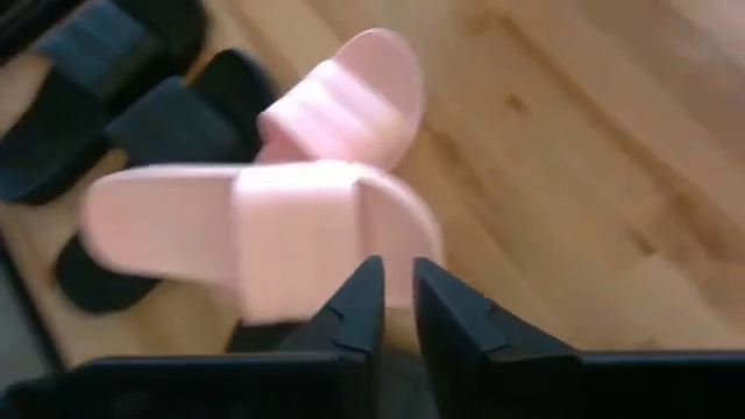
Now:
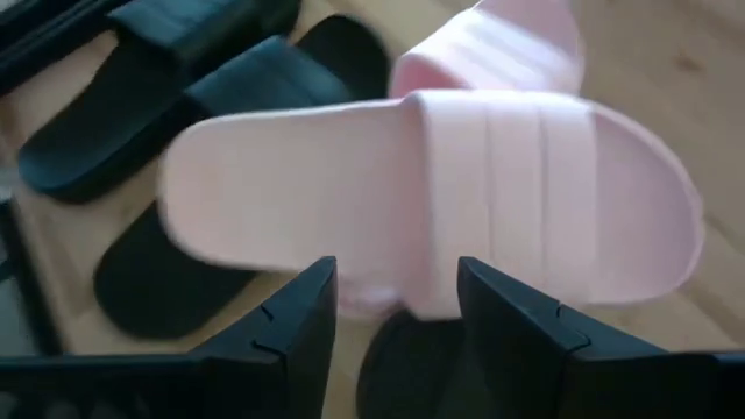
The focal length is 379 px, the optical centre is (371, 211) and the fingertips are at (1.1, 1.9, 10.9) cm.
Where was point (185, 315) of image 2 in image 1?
[122, 296]
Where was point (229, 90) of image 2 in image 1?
[136, 132]
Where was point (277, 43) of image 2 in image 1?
[176, 84]
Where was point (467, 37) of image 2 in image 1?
[316, 93]
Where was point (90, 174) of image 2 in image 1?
[43, 186]
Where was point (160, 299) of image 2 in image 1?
[102, 285]
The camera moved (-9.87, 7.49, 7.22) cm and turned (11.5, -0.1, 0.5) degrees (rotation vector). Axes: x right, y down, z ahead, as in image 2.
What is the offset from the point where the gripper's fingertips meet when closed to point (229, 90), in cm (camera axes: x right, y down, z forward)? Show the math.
In image 1: (136, 132)
Lens distortion: small
Corrected for the turn = (136, 132) rotated by (-11.5, 0.1, -0.5) degrees = (141, 211)
Disparity in y = 211 - 90 = 121 px
Pixels from centre = 211 - 211 = 0 px
Depth = (focal length * move down - pixels from centre * move ahead) / disparity = (379 * 7.49 - 0 * 7.22) / 121 = (2838.71 - 0) / 121 = 2838.71 / 121 = 23.5 cm
Right of the camera = (x - centre x) * depth / focal length = (229 - 371) * 23.5 / 379 = -8.8 cm
Down from the camera = (y - centre y) * depth / focal length = (90 - 211) * 23.5 / 379 = -7.5 cm
Offset = (right, down, depth) - fingertips = (-8.8, -7.5, 23.5) - (1.1, 1.9, 10.9) = (-9.9, -9.4, 12.6) cm
Between the fingers? no
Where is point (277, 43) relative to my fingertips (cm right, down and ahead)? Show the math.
In image 1: (176, 84)
Lens distortion: small
Corrected for the turn = (176, 84) rotated by (-11.5, 0.1, -0.5) degrees = (185, 166)
Disparity in y = 166 - 43 = 123 px
Pixels from centre = 166 - 211 = -45 px
Depth = (focal length * move down - pixels from centre * move ahead) / disparity = (379 * 7.49 - (-45) * 7.22) / 123 = (2838.71 - (-324.9)) / 123 = 3163.61 / 123 = 25.7 cm
Right of the camera = (x - centre x) * depth / focal length = (277 - 371) * 25.7 / 379 = -6.4 cm
Down from the camera = (y - centre y) * depth / focal length = (43 - 211) * 25.7 / 379 = -11.4 cm
Offset = (right, down, depth) - fingertips = (-6.4, -11.4, 25.7) - (1.1, 1.9, 10.9) = (-7.5, -13.3, 14.8) cm
Between the fingers? no
